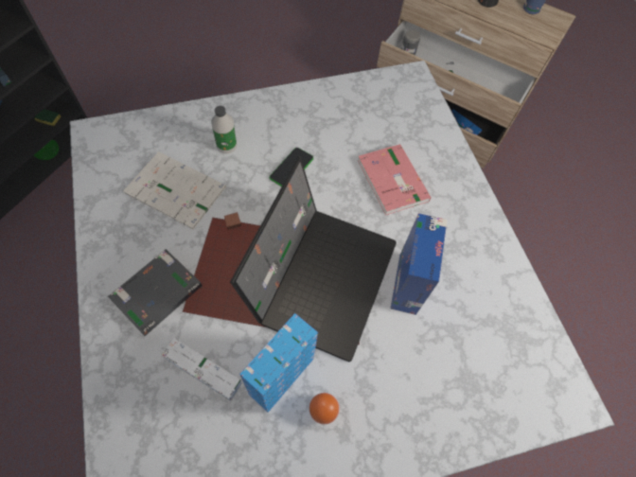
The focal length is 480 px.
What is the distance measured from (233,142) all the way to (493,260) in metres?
0.791

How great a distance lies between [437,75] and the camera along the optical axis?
2.099 metres

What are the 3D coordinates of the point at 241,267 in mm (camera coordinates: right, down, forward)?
(-160, 61, 1005)

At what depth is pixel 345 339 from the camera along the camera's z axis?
1.155 m

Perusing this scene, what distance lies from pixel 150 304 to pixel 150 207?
0.965ft

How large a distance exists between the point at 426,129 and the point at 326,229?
48.1cm

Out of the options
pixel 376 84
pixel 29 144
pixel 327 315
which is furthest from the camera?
pixel 29 144

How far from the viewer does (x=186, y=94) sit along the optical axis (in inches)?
106.93

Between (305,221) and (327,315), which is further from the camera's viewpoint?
(305,221)

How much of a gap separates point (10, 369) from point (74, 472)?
1.697ft

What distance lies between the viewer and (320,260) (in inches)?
49.19

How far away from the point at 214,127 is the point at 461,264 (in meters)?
0.763

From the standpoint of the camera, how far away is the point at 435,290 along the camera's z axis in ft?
4.069

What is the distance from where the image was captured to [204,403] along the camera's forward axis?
1.083 meters

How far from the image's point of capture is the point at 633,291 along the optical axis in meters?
2.269

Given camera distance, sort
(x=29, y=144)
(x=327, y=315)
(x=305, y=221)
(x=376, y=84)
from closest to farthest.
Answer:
(x=327, y=315) < (x=305, y=221) < (x=376, y=84) < (x=29, y=144)

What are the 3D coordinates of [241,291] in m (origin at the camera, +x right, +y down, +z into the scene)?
(-0.164, 0.115, 1.031)

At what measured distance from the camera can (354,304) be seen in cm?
119.8

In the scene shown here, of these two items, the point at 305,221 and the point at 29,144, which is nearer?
the point at 305,221

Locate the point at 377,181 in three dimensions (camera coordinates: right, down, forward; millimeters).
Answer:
(166, -161, 1364)

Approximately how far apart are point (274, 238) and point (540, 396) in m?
0.717

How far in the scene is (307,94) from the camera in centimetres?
153.6
